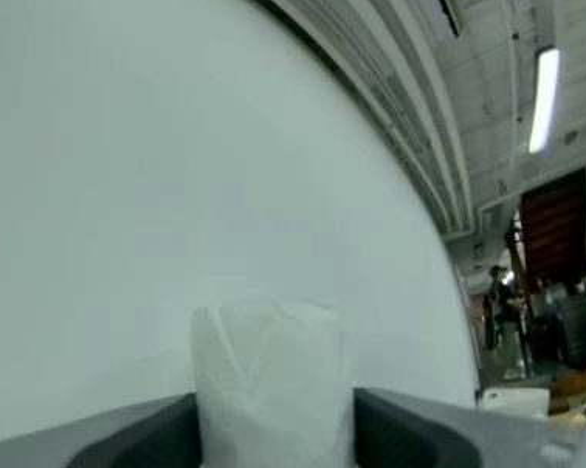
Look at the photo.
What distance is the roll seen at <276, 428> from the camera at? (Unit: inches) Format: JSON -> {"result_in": 2.8}
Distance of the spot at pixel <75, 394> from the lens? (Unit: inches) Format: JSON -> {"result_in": 2.5}
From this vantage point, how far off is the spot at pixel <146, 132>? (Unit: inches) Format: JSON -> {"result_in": 6.4}
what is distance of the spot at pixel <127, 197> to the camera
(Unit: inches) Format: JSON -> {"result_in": 5.2}
